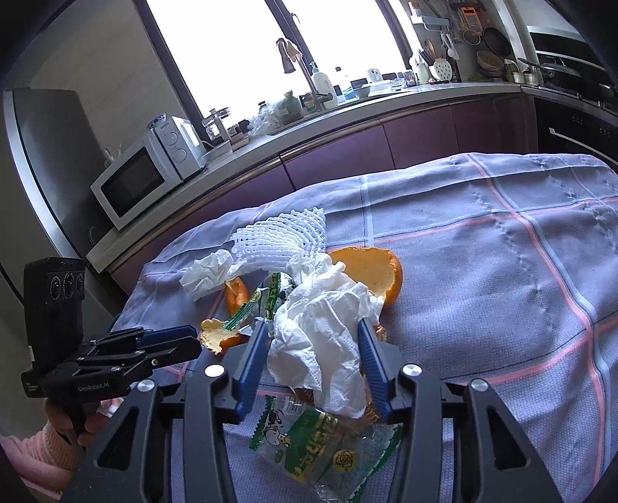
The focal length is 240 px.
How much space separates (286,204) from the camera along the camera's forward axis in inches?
13.49

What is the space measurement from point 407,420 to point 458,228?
189 mm

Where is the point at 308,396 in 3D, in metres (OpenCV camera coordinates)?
(-0.001, 0.068, 0.113)

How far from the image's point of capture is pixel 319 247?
0.236 meters

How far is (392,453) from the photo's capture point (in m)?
0.087

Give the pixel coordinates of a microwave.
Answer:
(142, 178)

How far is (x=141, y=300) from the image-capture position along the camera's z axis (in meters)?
0.335

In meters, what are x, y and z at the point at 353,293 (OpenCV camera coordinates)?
(0.023, 0.013, 0.124)

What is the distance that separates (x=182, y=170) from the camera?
0.713m

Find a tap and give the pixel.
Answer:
(293, 58)

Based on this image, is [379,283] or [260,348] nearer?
[260,348]

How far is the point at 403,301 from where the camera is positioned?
162 mm

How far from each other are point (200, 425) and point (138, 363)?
0.112 metres

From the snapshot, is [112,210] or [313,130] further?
[112,210]

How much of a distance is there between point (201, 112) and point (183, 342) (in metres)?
1.295

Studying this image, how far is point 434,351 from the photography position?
0.405 ft

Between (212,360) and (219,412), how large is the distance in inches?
5.61

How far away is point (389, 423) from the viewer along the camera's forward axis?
64mm

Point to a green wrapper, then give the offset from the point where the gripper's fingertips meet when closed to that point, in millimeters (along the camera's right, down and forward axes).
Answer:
[320,441], offset (4, 49, -35)

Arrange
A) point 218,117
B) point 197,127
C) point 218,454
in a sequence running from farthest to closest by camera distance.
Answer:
point 197,127, point 218,117, point 218,454
